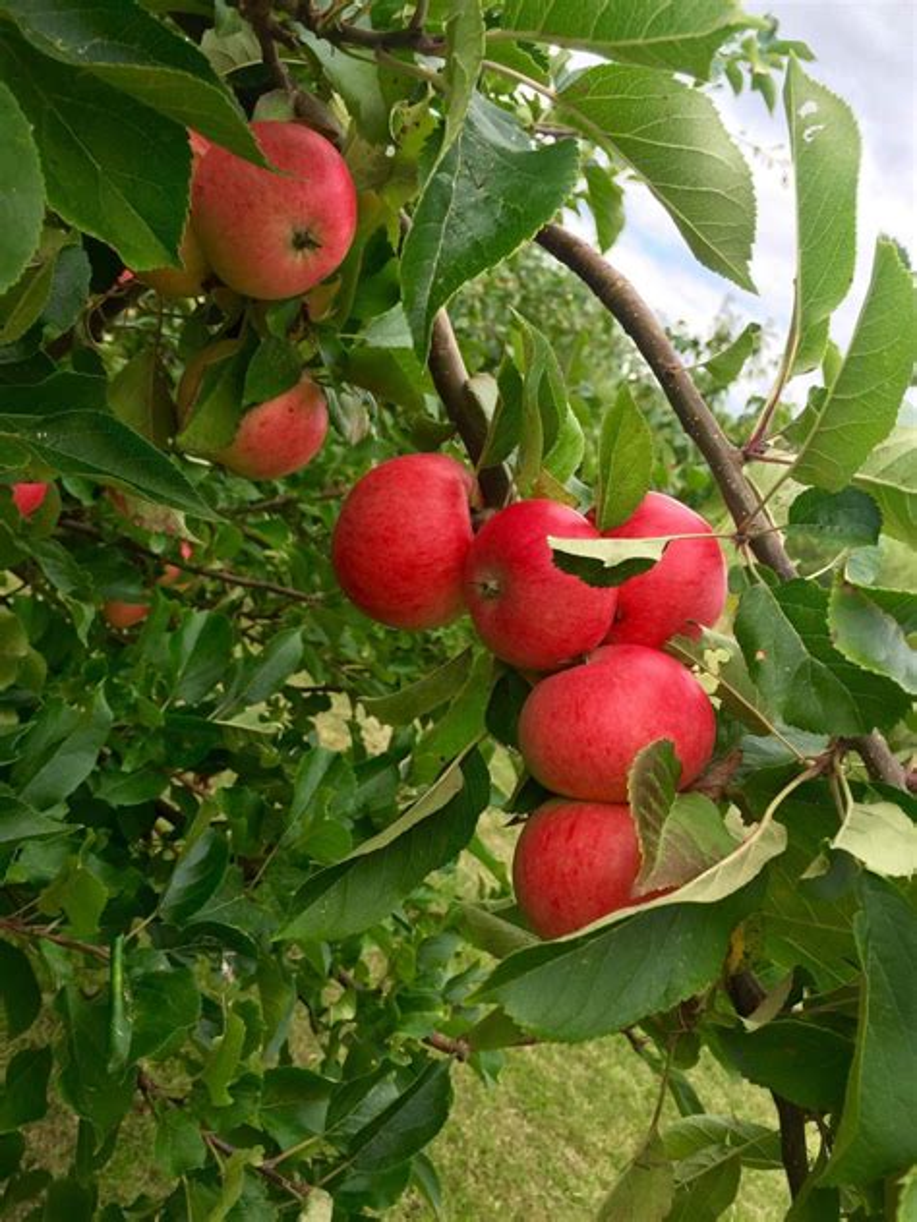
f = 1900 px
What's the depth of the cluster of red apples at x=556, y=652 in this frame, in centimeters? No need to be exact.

68

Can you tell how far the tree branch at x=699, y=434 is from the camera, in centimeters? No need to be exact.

68

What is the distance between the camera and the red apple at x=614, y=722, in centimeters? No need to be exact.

65

